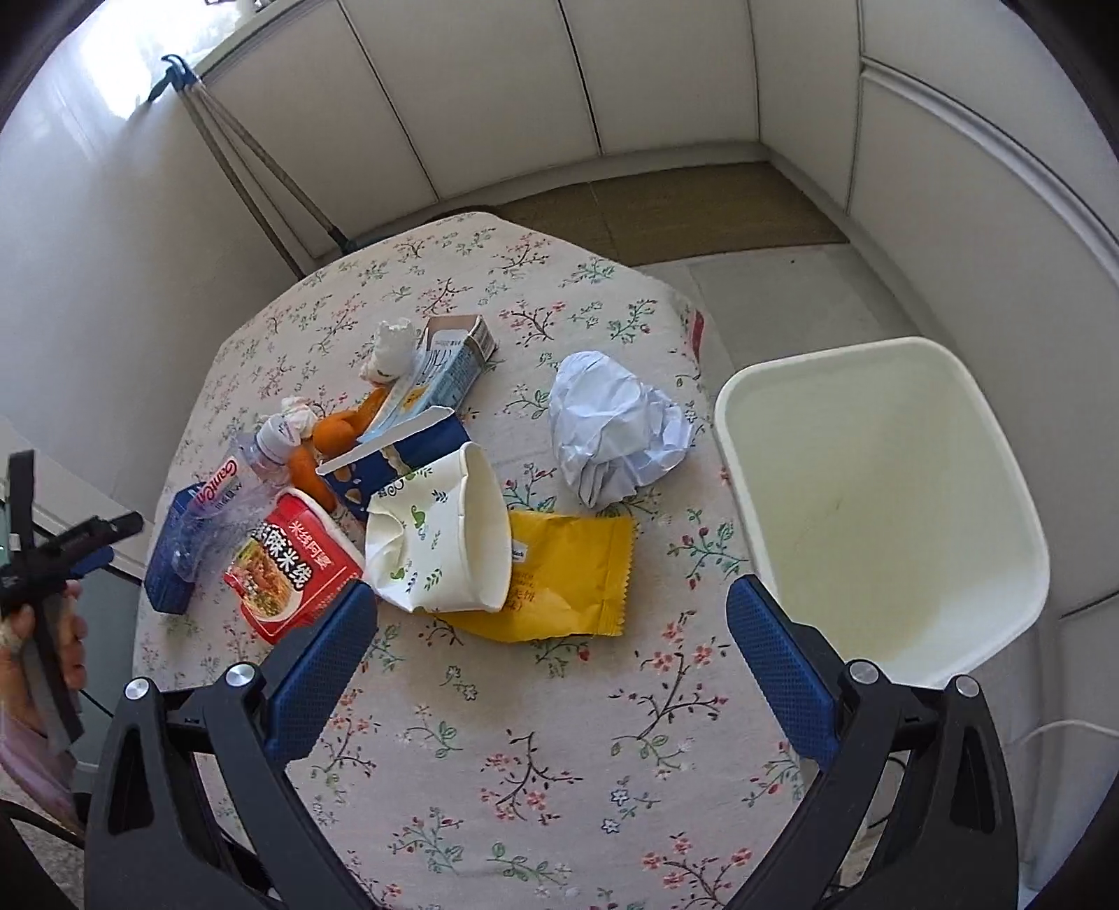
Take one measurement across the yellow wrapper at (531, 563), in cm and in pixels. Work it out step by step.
Real size ≈ 7.0 cm
Edge pixels: (527, 641), (535, 511)
Size in the image = √((535 - 527)² + (641 - 511)²) = 130 px
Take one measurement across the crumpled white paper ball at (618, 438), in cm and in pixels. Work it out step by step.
Real size ≈ 8.0 cm
Edge pixels: (569, 356), (647, 486)
Size in the image = √((647 - 569)² + (486 - 356)²) = 152 px
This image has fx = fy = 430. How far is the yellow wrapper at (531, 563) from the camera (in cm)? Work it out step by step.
Distance = focal length × real size / size in the image = 430 × 7.0 / 130 = 23.2 cm
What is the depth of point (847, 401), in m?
0.261
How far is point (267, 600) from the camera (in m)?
0.221
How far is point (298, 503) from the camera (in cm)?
26.1
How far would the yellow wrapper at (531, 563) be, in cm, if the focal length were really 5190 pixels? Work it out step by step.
Distance = focal length × real size / size in the image = 5190 × 7.0 / 130 = 279.5 cm
